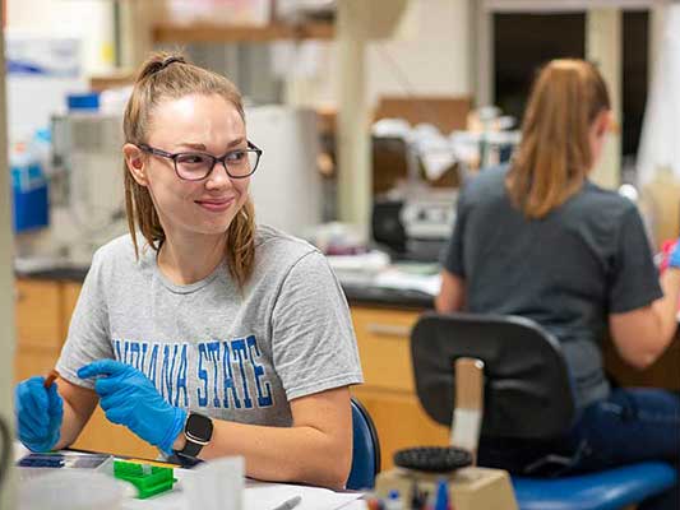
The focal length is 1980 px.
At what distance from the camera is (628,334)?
14.5 feet

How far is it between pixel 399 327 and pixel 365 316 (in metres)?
0.13

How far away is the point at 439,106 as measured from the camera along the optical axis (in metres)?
6.82

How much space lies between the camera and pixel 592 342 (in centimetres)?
450

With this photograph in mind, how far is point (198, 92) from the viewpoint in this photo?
289 cm

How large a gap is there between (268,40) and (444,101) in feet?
3.35

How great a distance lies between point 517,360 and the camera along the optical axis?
13.5 feet

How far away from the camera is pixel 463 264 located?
4.77m

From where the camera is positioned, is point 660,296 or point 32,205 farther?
point 32,205

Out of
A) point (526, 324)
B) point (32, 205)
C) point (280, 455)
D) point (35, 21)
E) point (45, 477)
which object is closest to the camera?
point (45, 477)

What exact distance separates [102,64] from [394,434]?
3.04 meters

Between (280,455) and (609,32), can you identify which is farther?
(609,32)

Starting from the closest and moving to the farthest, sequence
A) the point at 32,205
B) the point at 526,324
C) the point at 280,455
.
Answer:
the point at 280,455 < the point at 526,324 < the point at 32,205

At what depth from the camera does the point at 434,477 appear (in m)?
2.12

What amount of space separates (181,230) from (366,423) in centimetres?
41

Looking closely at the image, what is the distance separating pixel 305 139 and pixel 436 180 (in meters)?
0.59

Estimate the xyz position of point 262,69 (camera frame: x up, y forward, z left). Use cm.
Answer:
(98, 1049, 41)

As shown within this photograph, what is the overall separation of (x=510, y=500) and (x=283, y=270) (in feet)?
2.43

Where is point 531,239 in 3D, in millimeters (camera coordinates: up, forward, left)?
(36, 4440, -429)

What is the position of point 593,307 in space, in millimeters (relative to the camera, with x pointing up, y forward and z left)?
(-119, 4444, -569)

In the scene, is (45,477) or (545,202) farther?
(545,202)

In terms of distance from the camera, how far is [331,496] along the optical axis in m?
2.64

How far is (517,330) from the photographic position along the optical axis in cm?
405
